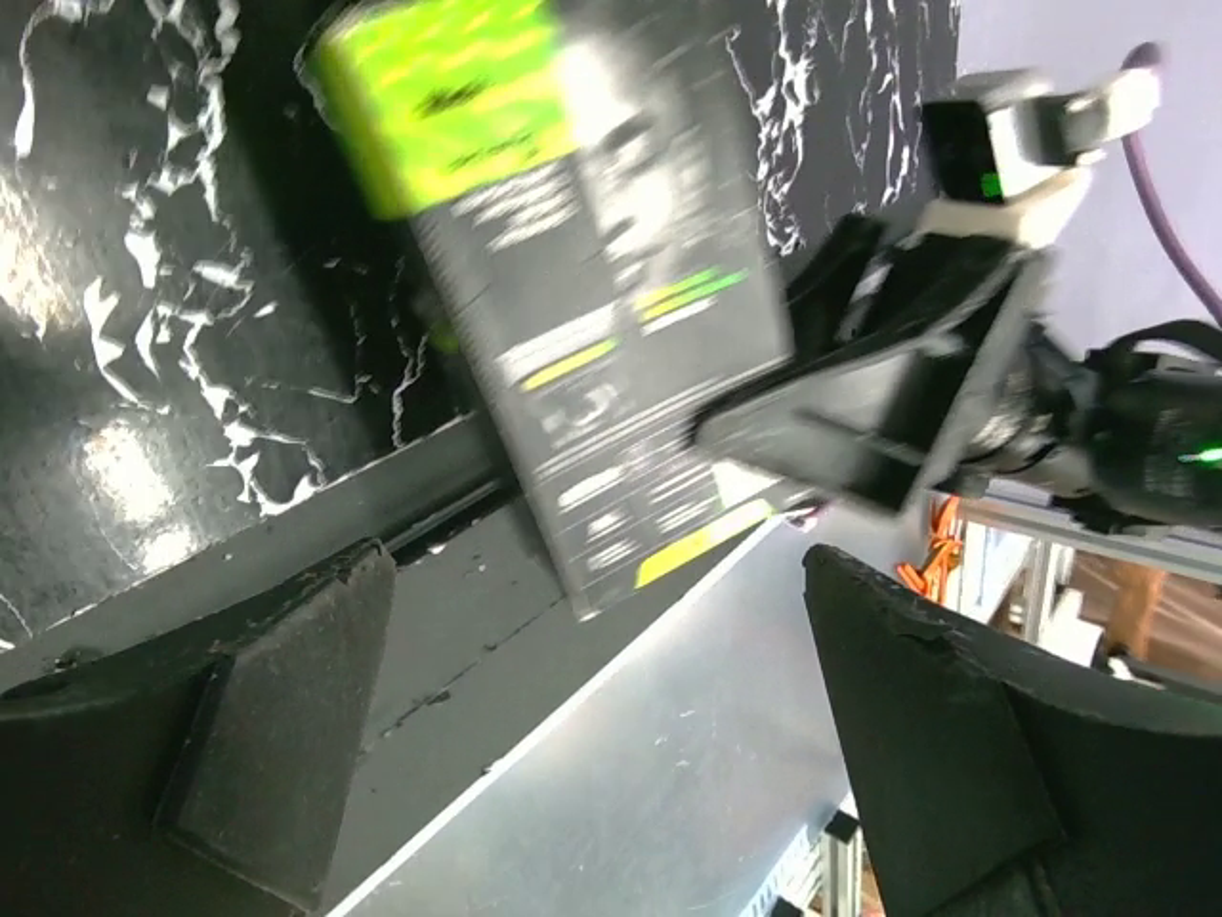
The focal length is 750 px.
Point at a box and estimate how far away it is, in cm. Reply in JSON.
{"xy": [554, 148], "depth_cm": 19.7}
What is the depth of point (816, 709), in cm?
62.6
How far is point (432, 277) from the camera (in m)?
0.20
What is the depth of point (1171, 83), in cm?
53.5
